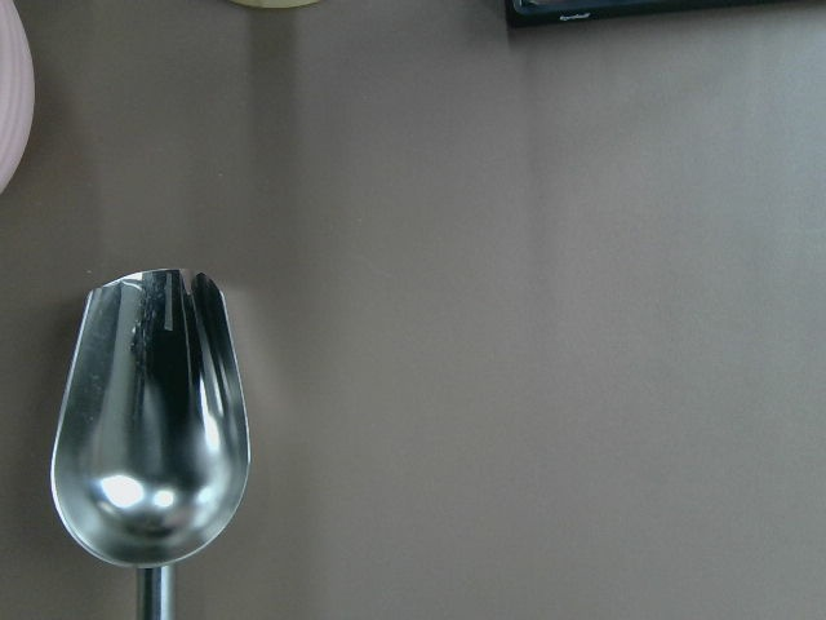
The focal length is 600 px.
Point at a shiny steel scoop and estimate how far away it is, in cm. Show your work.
Pixel: (147, 426)
Edges: (133, 566), (182, 273)
Span in pixels = √((182 − 133)² + (566 − 273)²) = 297 px
True span ≈ 14.6 cm
Depth = focal length × true span / span in pixels = 600 × 14.6 / 297 = 29.5 cm
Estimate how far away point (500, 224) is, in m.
0.328
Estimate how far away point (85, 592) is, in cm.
33.3
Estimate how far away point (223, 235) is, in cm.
32.5
